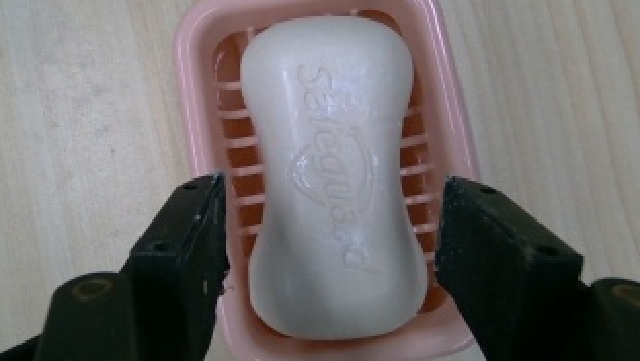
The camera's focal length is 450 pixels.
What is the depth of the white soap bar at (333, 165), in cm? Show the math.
Actual span ≈ 9.1 cm
Endpoints: (328, 16), (339, 338)
Apparent span = √((339 - 328)² + (338 - 16)²) = 322 px
Depth = focal length · actual span / apparent span = 450 · 9.1 / 322 = 12.7 cm
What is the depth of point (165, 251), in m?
0.071
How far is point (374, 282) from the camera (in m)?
0.118
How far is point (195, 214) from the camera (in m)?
0.081
